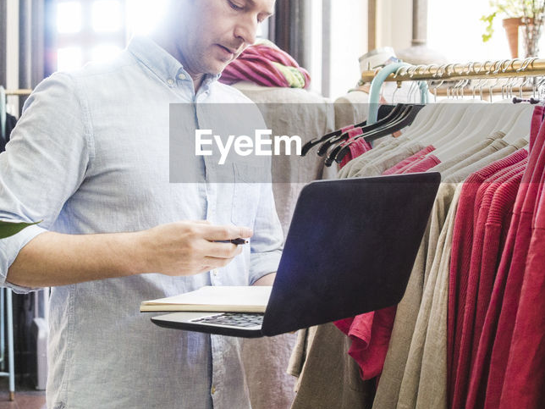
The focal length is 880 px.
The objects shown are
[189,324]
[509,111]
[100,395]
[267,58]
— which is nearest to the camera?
[189,324]

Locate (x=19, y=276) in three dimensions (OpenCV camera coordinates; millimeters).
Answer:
(-371, 104, 1342)

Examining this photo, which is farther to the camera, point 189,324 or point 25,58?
point 25,58

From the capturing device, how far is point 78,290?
4.80ft

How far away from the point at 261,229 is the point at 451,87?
80cm

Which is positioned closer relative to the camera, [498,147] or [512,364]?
[512,364]

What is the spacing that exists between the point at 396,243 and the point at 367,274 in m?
0.06

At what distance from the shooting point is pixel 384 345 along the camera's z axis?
1540 millimetres

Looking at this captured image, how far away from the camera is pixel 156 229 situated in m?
1.30

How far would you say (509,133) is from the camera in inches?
63.7

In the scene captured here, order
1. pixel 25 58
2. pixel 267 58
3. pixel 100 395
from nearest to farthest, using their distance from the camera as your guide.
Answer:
pixel 100 395
pixel 267 58
pixel 25 58

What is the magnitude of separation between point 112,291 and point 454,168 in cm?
62

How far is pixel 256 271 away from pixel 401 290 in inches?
17.7

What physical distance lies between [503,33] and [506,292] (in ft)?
13.2

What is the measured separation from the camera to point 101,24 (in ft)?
18.2

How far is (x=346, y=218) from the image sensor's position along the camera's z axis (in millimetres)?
1093

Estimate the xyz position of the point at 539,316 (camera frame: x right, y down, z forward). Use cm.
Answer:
(36, 15, 118)

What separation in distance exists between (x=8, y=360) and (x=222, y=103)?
3.66 metres

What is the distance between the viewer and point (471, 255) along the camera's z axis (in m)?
1.37

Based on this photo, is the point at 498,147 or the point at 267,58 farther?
the point at 267,58

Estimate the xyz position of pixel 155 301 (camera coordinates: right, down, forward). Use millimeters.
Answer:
(-164, 135, 1275)

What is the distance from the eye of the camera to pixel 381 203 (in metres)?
1.14

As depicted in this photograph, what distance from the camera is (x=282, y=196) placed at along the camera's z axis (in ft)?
9.01
